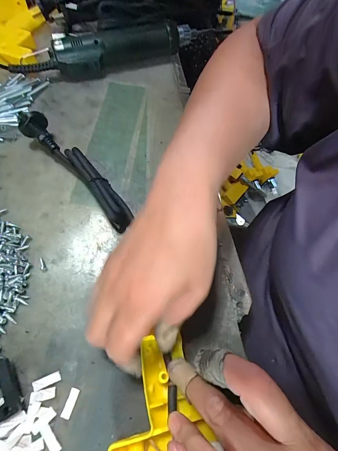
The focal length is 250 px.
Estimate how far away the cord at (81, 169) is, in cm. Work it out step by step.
Edge pixels: (21, 112), (129, 225)
Physical span parallel to the image plane: about 17.0 cm
Apparent span = sqrt((129 - 21)^2 + (225 - 112)^2) = 156 px
Depth = focal length * physical span / apparent span = 250 * 17.0 / 156 = 27.2 cm
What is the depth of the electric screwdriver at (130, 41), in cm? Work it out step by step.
Edge pixels: (53, 55), (231, 31)
Physical span parallel to the image plane: about 27.0 cm
Apparent span = sqrt((231 - 53)^2 + (55 - 31)^2) = 180 px
Depth = focal length * physical span / apparent span = 250 * 27.0 / 180 = 37.5 cm
